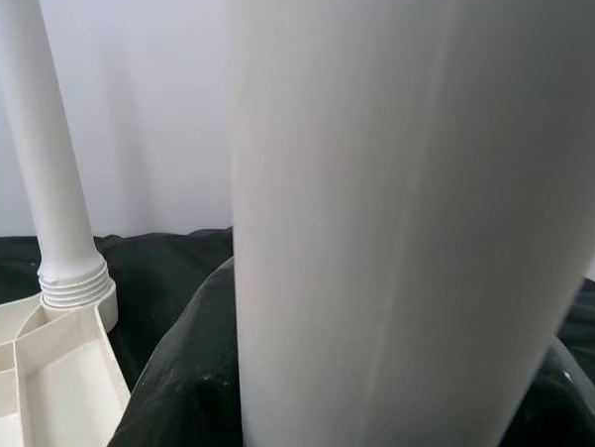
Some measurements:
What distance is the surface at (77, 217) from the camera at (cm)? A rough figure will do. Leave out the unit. 39
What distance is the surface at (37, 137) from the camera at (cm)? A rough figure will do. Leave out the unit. 35
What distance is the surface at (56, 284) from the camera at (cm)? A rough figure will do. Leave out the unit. 39
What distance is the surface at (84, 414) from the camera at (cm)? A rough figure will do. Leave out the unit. 32
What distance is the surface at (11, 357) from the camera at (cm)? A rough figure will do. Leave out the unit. 35
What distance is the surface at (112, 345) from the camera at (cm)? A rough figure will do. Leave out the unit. 41
